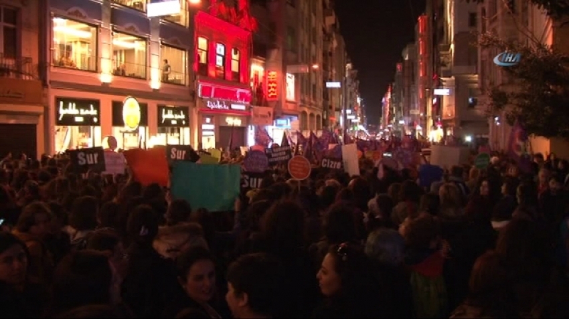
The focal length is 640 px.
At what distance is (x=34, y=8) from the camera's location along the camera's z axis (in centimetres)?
2219

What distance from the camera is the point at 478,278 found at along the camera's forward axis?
12.3ft

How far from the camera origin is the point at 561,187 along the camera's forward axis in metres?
9.98

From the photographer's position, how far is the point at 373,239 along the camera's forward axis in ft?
16.6

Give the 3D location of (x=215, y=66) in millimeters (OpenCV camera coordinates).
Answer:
(-3771, -5114, 35406)

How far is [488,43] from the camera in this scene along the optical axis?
13.8 metres

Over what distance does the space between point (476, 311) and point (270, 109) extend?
36.2 metres

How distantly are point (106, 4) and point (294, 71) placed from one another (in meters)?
21.0

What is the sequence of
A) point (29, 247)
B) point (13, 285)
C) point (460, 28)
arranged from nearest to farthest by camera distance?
point (13, 285) → point (29, 247) → point (460, 28)

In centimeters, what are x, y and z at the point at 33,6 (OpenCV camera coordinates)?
(-862, -527, 2216)

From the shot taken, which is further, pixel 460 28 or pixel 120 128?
pixel 460 28

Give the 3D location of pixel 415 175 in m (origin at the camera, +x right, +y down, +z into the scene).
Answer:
(2.88, 0.35, 14.16)

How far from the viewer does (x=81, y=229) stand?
249 inches

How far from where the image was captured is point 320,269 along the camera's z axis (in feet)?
13.7

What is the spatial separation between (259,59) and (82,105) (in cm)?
1940

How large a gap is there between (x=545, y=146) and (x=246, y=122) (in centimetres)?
2109

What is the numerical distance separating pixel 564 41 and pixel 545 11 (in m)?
1.35

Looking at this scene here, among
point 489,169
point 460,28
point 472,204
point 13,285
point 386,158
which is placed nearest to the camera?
point 13,285

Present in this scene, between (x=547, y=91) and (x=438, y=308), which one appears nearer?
(x=438, y=308)

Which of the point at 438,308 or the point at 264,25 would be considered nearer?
the point at 438,308

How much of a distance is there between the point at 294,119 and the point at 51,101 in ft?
91.5

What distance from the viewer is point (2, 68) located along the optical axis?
20656 mm

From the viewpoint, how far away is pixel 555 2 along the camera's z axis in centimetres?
848
